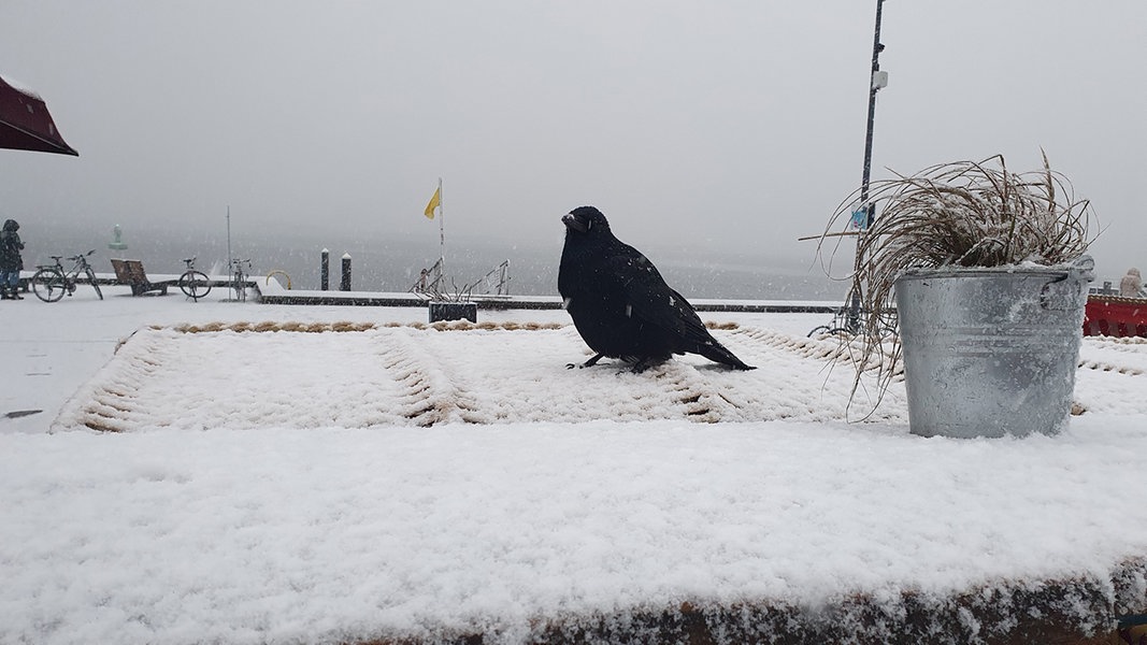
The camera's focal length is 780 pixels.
Q1. What's the distance to the black crow @ column 627, row 301 from the camera position?
A: 466 millimetres B: 1016 millimetres
A1. B: 1016 millimetres

Q2. What's the as-the-crow-flies distance from the black crow @ column 627, row 301 to the bucket of snow-dusted metal @ column 992, row 346?
A: 658 millimetres B: 452 millimetres
A2. B: 452 millimetres

Q3. Estimate the distance from the camera to the bucket of snow-dusted metal @ column 992, row 346.
A: 678 millimetres B: 1045 millimetres
A3. A: 678 millimetres

Q4. How far does the camera sit from point column 942, row 246?
A: 731 millimetres B: 1519 millimetres C: 351 millimetres
A4. A: 731 millimetres

